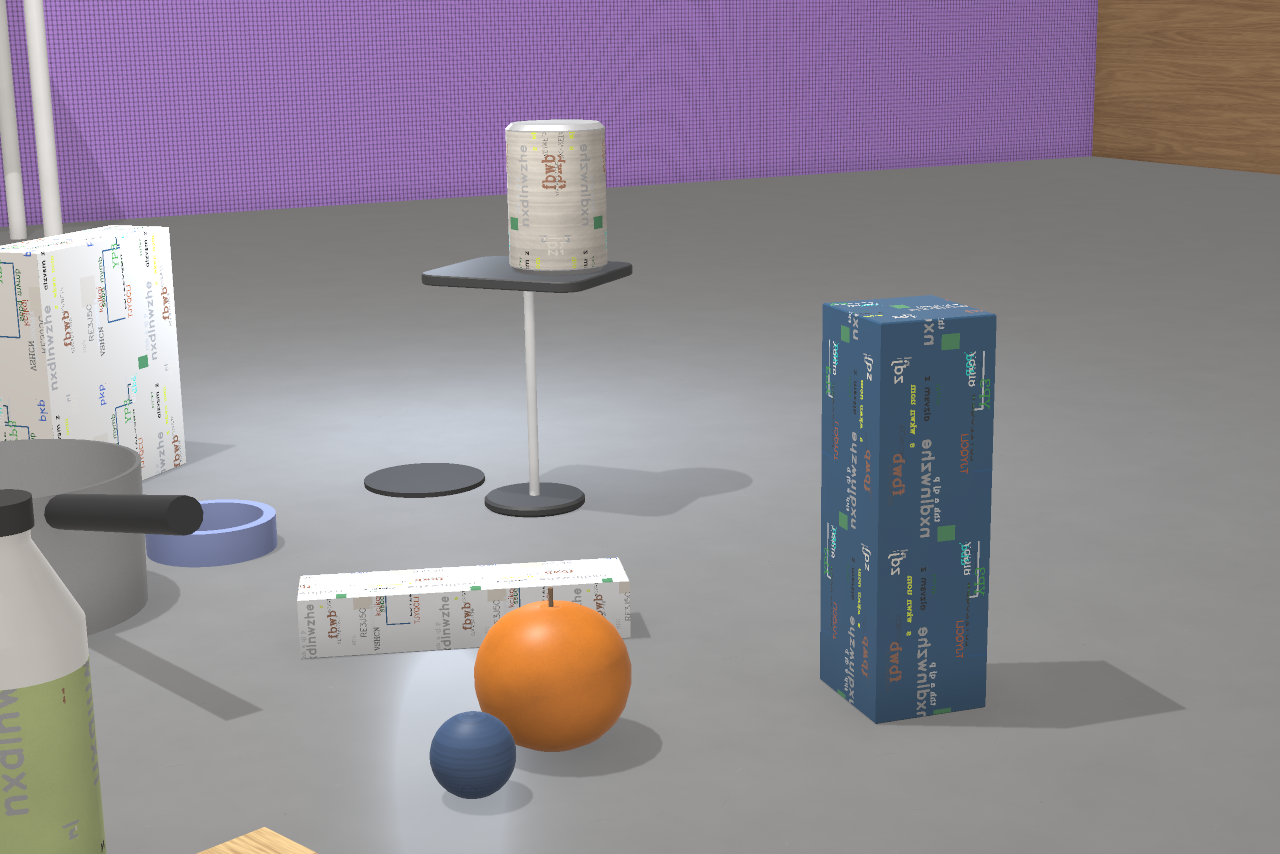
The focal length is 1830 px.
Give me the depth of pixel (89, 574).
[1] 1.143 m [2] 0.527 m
[1]
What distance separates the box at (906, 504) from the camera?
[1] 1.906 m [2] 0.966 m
[2]
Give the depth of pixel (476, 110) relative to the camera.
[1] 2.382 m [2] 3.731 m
[2]
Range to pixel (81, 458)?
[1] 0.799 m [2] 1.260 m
[2]
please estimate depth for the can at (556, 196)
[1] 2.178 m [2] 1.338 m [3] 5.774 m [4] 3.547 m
[2]
